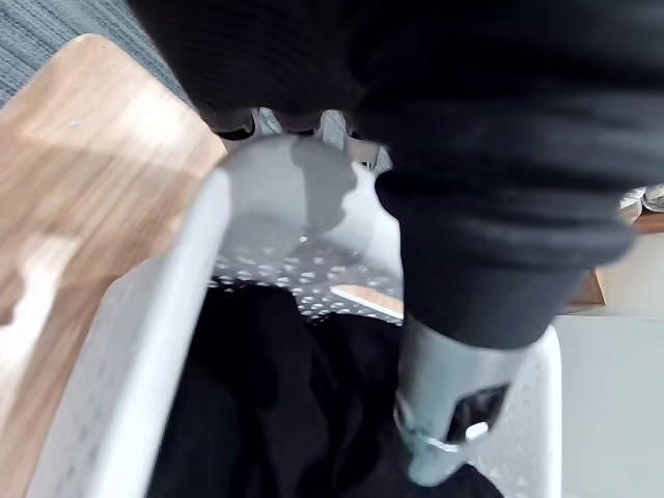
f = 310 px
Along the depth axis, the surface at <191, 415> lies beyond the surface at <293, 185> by 0.031 m.
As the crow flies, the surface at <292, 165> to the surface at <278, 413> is 0.105 m.
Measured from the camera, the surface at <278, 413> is 0.137 m away.
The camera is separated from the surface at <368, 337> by 0.203 m.
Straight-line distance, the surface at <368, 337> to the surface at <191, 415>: 0.108 m.
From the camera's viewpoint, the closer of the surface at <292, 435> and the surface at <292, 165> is the surface at <292, 165>.
